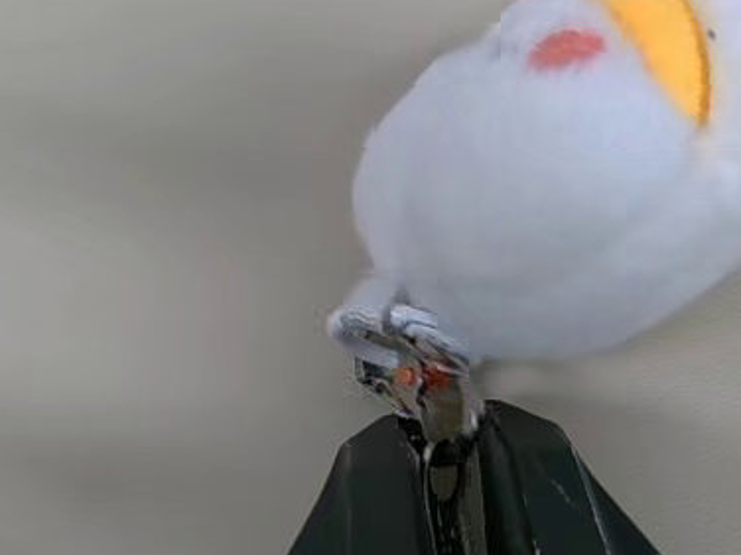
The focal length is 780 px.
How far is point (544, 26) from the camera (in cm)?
7.9
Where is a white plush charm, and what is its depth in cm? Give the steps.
Pixel: (665, 111)
Edge pixels: (500, 18), (689, 301)
Size in pixels = √((689 - 500)² + (301 - 18)²) = 340 px
Actual size ≈ 3.7 cm
Depth = focal length × actual size / size in pixels = 780 × 3.7 / 340 = 8.5 cm
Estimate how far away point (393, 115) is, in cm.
9.2
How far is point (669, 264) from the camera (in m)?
0.08
